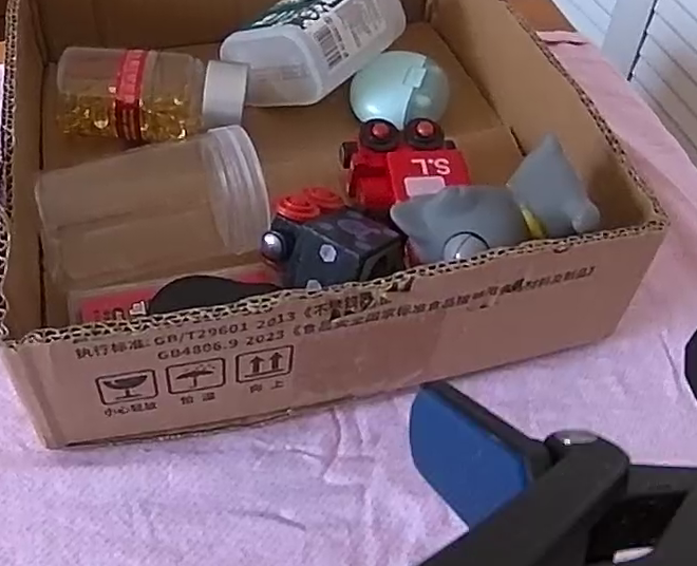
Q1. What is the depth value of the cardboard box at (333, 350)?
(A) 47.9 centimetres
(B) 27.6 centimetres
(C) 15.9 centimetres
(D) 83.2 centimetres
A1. B

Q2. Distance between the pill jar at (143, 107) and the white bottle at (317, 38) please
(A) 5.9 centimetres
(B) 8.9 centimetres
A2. B

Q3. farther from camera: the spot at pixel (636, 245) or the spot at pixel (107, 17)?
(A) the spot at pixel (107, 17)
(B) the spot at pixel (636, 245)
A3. A

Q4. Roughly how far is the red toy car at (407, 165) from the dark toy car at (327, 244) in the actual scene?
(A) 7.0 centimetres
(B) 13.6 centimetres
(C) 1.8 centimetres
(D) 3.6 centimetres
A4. A

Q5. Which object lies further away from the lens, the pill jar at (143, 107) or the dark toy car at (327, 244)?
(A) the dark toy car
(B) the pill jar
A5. B

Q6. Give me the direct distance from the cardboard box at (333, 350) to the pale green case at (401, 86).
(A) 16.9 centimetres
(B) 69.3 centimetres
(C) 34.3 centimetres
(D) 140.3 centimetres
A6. A

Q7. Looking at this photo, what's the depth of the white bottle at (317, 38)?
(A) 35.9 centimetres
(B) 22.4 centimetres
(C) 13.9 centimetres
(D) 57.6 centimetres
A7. A

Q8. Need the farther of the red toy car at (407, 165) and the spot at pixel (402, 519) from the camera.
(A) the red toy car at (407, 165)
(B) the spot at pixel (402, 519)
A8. A

